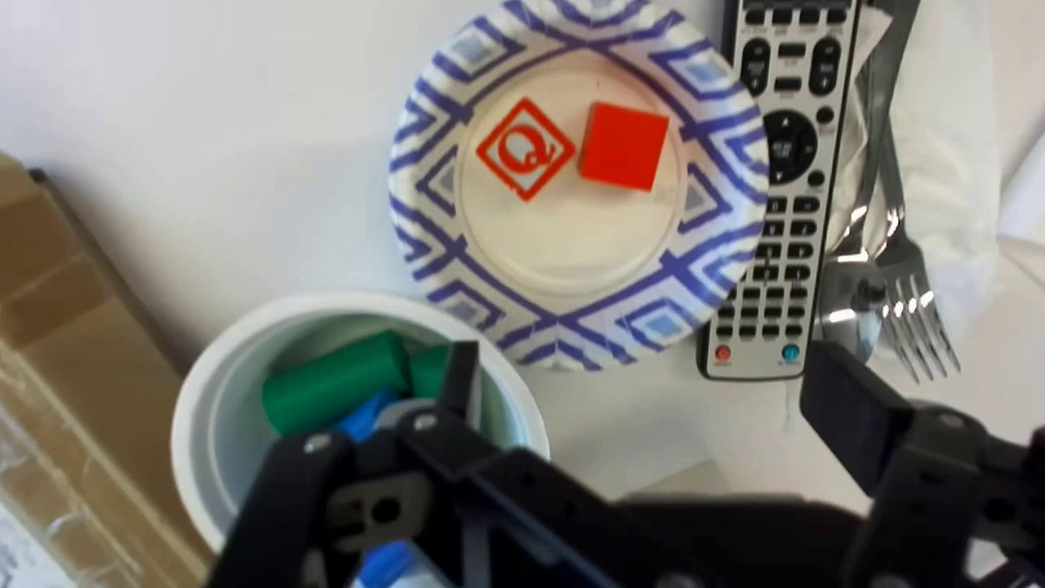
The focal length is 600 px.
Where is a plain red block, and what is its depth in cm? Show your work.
Pixel: (625, 147)
Opposite edges: (613, 187), (631, 108)
Size in the image = √((631 - 613)² + (187 - 108)²) = 81 px
Physical size ≈ 3.2 cm
Distance = focal length × physical size / size in the image = 600 × 3.2 / 81 = 23.7 cm
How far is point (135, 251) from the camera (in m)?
0.274
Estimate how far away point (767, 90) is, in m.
0.242
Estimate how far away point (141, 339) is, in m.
0.253
